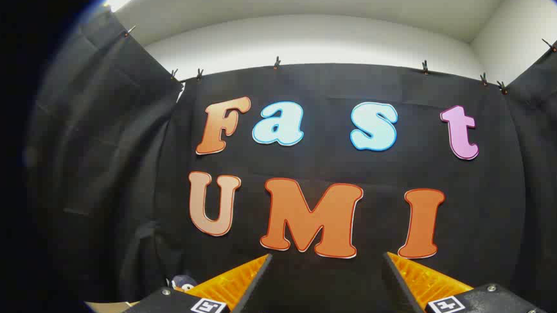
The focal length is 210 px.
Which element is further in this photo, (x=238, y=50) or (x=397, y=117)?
(x=238, y=50)

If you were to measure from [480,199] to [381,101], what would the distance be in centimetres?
68.1

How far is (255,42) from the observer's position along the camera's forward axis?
178.3cm

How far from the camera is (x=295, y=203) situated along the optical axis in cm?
76.7

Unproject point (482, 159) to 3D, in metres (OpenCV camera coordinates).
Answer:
(0.864, -0.005, 0.592)

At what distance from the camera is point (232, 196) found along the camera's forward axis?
2.876 feet

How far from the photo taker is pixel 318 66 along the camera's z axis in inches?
41.82

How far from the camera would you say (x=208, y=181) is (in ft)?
3.145

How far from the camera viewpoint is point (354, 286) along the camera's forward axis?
57.5 centimetres

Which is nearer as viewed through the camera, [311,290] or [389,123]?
[311,290]

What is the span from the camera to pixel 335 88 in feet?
3.147

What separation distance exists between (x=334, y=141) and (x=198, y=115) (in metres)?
0.821

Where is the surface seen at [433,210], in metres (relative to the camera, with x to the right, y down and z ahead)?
(0.558, 0.226, 0.597)

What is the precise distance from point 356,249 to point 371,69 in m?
1.004

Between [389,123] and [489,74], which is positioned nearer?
[389,123]

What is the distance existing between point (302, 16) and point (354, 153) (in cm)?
210.2

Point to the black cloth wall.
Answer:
(556, 187)

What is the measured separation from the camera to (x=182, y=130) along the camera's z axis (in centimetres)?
117.8
